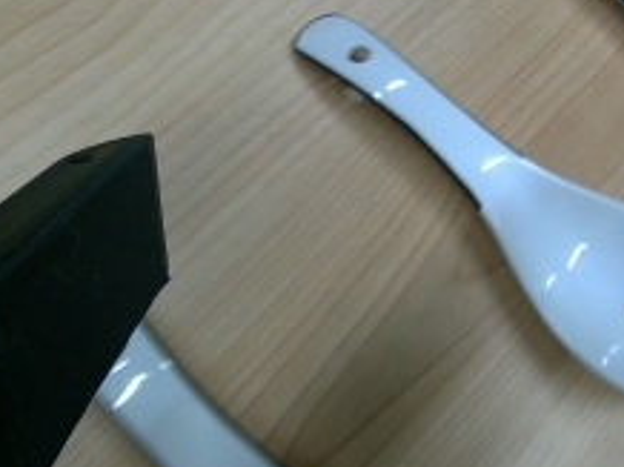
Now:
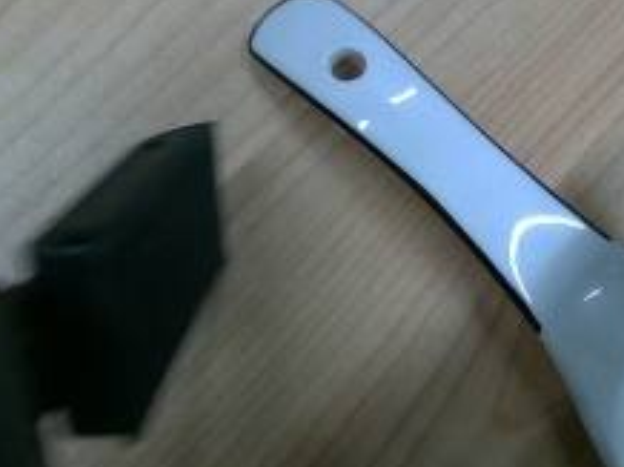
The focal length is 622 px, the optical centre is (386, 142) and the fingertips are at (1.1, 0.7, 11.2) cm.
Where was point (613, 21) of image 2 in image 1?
[526, 37]
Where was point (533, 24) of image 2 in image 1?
[475, 38]
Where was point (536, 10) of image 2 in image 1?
[476, 29]
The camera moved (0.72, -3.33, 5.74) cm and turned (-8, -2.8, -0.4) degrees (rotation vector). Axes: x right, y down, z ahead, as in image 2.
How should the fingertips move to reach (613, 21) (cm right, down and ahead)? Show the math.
In image 1: (526, 37)
Lens distortion: small
Corrected for the turn = (526, 37) rotated by (8, 2.8, 0.4) degrees = (565, -56)
Shift in y = -56 - 21 = -77 px
Pixels from centre = -56 - 142 = -198 px
Depth = (focal length · move down - pixels from centre · move ahead) / shift = (622 · (-3.33) - (-198) · 5.74) / (-77) = (-2071.26 - (-1136.52)) / (-77) = -934.74 / (-77) = 12.1 cm
Right of the camera = (x - centre x) · depth / focal length = (613 - 386) · 12.1 / 622 = 4.4 cm
Down from the camera = (y - centre y) · depth / focal length = (21 - 142) · 12.1 / 622 = -2.4 cm
Offset = (right, down, depth) - fingertips = (4.4, -2.4, 12.1) - (1.1, 0.7, 11.2) = (3.3, -3.1, 0.9) cm
If I closed now, would that point be between the fingertips? no
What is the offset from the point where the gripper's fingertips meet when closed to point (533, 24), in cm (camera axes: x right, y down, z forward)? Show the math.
In image 1: (475, 38)
Lens distortion: small
Corrected for the turn = (475, 38) rotated by (8, 2.8, 0.4) degrees = (511, -55)
Shift in y = -55 - 24 = -79 px
Pixels from centre = -55 - 142 = -197 px
Depth = (focal length · move down - pixels from centre · move ahead) / shift = (622 · (-3.33) - (-197) · 5.74) / (-79) = (-2071.26 - (-1130.78)) / (-79) = -940.48 / (-79) = 11.9 cm
Right of the camera = (x - centre x) · depth / focal length = (533 - 386) · 11.9 / 622 = 2.8 cm
Down from the camera = (y - centre y) · depth / focal length = (24 - 142) · 11.9 / 622 = -2.3 cm
Offset = (right, down, depth) - fingertips = (2.8, -2.3, 11.9) - (1.1, 0.7, 11.2) = (1.7, -3.0, 0.7) cm
If I closed now, would that point be between the fingertips? no
